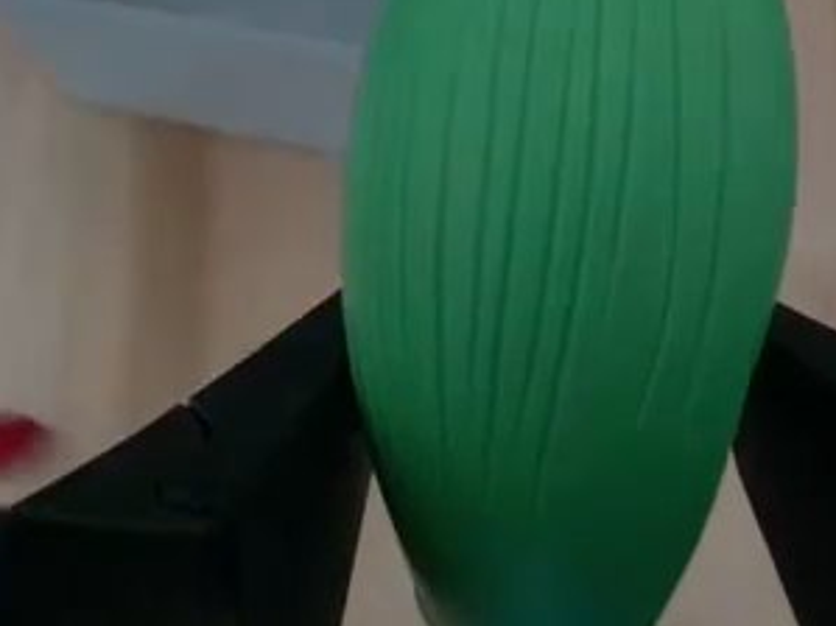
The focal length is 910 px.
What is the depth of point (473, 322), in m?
0.075
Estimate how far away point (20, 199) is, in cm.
35.1
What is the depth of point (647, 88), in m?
0.072
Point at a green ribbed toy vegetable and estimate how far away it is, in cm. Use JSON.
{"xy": [574, 157], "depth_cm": 7.2}
